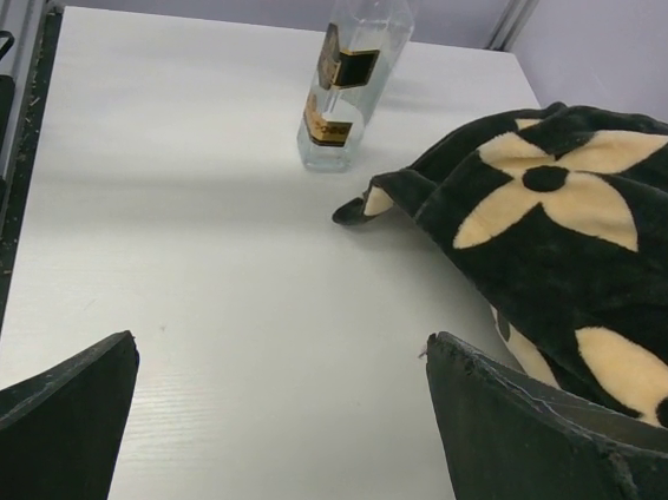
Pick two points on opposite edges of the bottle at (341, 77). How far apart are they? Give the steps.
Physical size ≈ 7.2 cm
Edges: (316, 70), (383, 90)
Apparent size = sqrt((383 - 316)^2 + (90 - 70)^2) = 70 px
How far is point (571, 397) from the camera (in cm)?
9.5
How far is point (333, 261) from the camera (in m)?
0.560
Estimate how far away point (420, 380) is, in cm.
50.6
